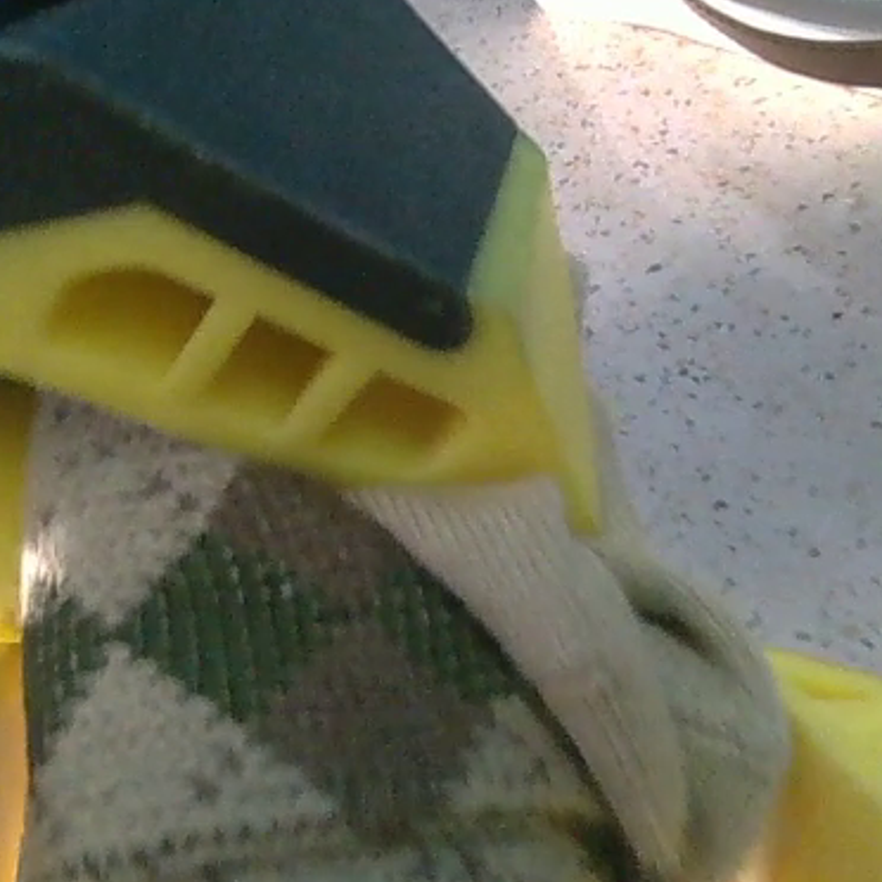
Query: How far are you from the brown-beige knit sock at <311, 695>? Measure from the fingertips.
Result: Close to 2.9 centimeters.
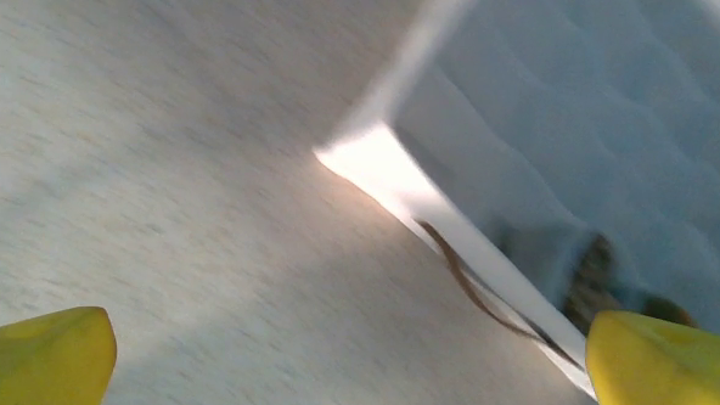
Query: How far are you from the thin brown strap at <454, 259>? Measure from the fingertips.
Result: Close to 25.3 centimeters.
